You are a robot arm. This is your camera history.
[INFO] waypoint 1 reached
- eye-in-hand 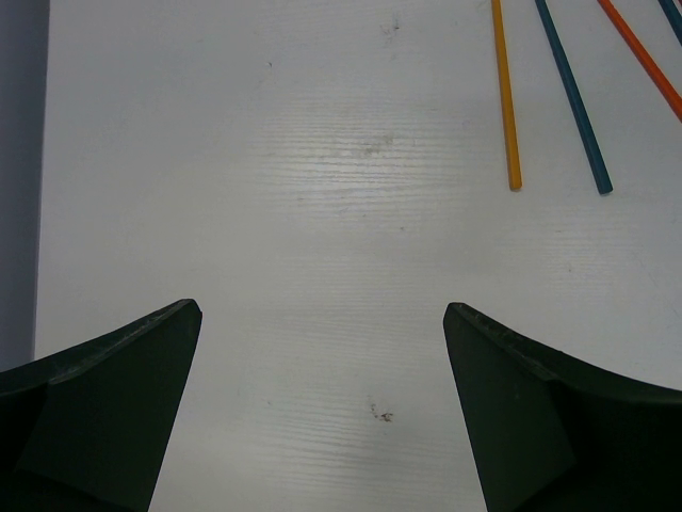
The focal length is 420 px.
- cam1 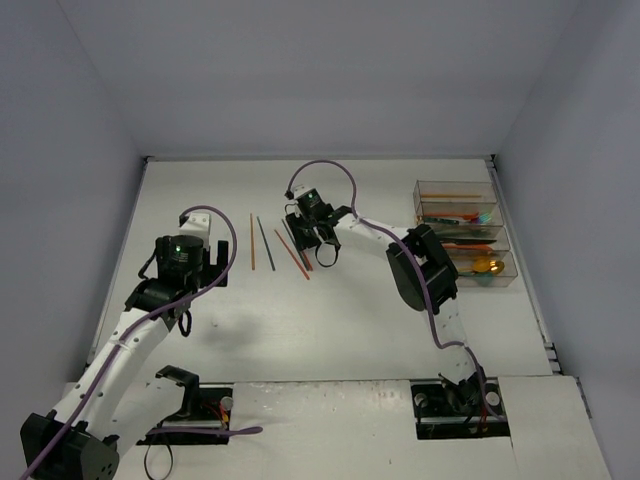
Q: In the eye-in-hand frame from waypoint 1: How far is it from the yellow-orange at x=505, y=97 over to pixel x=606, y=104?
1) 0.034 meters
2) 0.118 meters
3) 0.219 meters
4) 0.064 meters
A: 4
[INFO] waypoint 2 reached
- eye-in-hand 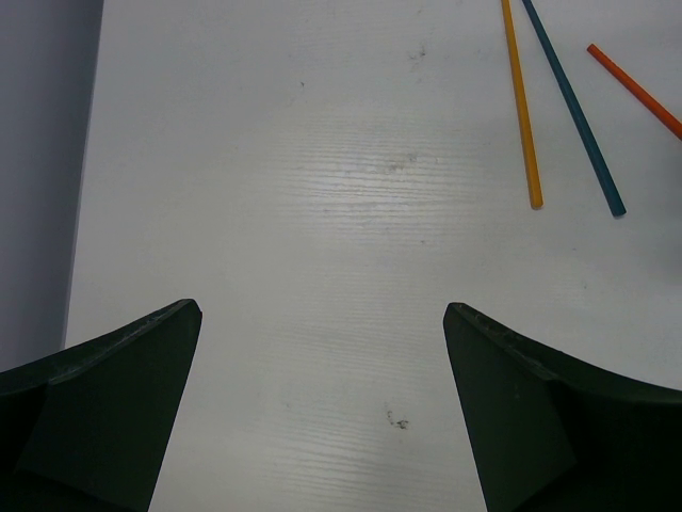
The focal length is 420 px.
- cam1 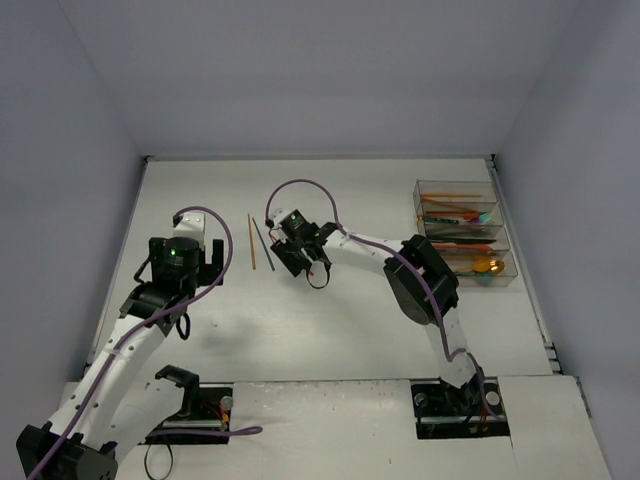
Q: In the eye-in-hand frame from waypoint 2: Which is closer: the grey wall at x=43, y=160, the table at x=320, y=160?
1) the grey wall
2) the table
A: 2
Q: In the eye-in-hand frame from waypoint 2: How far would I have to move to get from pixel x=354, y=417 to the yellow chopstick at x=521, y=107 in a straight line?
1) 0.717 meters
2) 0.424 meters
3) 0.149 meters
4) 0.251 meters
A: 4
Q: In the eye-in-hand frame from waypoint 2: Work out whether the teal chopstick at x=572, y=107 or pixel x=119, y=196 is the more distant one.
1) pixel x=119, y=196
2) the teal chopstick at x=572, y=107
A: 1
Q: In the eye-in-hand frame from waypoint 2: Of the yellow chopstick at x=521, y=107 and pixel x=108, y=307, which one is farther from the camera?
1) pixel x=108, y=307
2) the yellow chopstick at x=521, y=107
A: 1
